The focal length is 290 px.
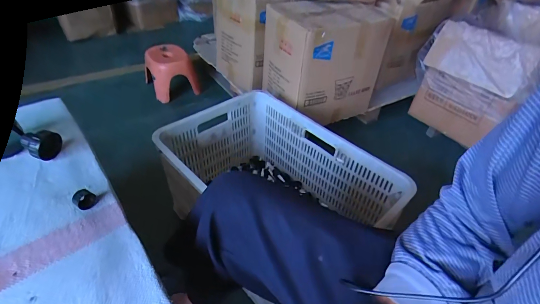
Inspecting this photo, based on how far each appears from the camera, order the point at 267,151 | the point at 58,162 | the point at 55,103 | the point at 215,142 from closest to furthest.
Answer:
the point at 58,162
the point at 55,103
the point at 215,142
the point at 267,151

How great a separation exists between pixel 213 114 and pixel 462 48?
93.1cm

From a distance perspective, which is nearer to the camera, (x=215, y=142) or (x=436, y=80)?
(x=215, y=142)

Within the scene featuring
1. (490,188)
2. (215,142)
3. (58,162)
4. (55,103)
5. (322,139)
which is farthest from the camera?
(215,142)

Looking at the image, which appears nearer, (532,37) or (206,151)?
(206,151)

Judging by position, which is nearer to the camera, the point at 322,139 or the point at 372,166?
the point at 372,166

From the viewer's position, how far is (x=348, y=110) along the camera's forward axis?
4.365 ft

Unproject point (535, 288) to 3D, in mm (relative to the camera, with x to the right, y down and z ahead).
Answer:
(188, 97, 209)

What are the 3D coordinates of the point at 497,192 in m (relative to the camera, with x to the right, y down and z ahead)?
(0.254, 0.045, 0.328)

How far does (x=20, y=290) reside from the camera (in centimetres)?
40.2

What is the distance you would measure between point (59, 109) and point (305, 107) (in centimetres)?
81.5

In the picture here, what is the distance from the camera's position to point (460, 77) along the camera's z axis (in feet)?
3.788

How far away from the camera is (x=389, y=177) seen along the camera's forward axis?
2.581 feet

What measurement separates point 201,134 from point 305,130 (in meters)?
0.358

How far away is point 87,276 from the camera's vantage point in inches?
16.53

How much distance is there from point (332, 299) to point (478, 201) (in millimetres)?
225

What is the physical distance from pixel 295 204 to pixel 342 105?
0.902 meters

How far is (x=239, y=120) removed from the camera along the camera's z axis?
112.2cm

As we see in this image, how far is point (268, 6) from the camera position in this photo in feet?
4.334

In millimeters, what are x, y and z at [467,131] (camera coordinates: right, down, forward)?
(831, -88, 1238)

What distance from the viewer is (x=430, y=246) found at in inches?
14.11

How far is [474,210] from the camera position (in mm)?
358

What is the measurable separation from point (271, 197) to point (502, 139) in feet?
0.990
